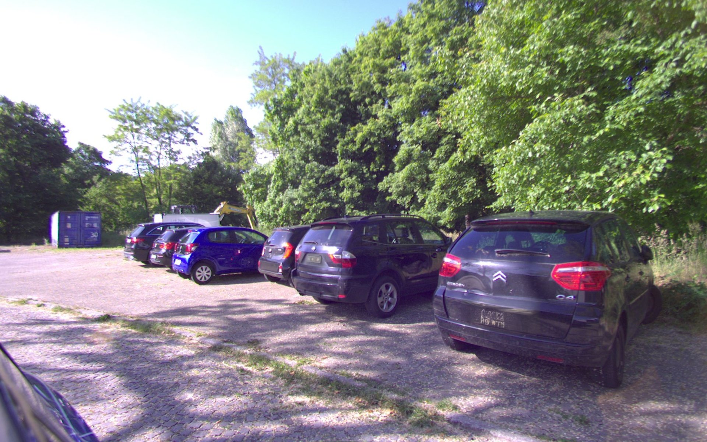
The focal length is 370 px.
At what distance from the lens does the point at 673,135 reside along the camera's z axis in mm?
10490

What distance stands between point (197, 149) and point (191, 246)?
39.1m

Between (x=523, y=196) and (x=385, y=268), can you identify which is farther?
(x=523, y=196)

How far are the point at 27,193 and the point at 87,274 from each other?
34.6 meters

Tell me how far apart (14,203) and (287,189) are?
1022 inches

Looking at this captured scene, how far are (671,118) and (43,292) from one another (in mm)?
16336

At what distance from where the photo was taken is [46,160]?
36.7 metres

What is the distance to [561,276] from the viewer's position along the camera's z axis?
3.24 m

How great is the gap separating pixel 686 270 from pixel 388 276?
15.8 feet

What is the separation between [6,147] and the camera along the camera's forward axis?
34.4 m

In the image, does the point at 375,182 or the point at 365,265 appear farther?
the point at 375,182

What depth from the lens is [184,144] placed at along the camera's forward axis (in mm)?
44397

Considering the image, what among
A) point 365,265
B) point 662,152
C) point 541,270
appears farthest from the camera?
point 662,152

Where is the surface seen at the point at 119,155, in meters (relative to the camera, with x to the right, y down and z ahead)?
(-25.17, -6.88, 40.55)

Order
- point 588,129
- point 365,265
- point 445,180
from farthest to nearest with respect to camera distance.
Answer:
point 445,180
point 588,129
point 365,265

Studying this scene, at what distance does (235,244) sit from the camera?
10073 mm

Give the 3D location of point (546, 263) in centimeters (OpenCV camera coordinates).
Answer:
(180, 39, 334)

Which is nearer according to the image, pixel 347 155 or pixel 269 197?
pixel 347 155

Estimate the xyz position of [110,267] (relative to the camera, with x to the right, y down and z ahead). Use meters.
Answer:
(-9.50, 1.85, 14.68)

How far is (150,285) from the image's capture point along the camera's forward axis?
9.79 meters

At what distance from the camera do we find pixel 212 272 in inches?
378

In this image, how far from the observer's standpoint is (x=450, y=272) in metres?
4.34

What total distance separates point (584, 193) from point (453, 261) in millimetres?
9538
